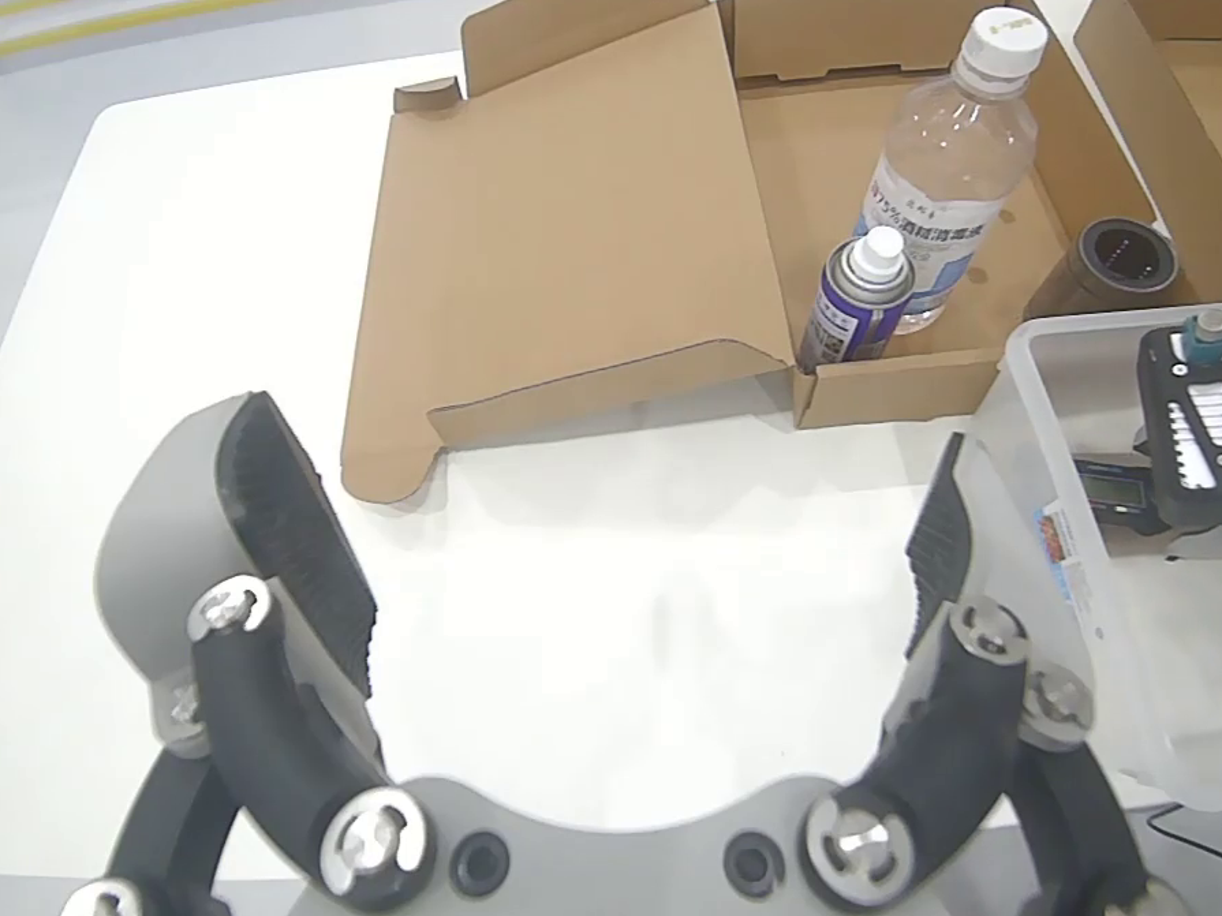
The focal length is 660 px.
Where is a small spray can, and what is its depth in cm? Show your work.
Location: (855, 310)
Endpoints: (819, 288), (902, 315)
Apparent size = √((902 − 819)² + (315 − 288)²) = 87 px
Real size ≈ 4.2 cm
Depth = focal length × real size / apparent size = 660 × 4.2 / 87 = 31.9 cm
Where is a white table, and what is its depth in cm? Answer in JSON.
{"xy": [167, 228], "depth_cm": 50.6}
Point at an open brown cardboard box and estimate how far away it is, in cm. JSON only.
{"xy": [889, 51], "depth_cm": 48.9}
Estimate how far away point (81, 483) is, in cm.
41.1
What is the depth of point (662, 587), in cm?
35.0
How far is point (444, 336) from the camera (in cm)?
41.7
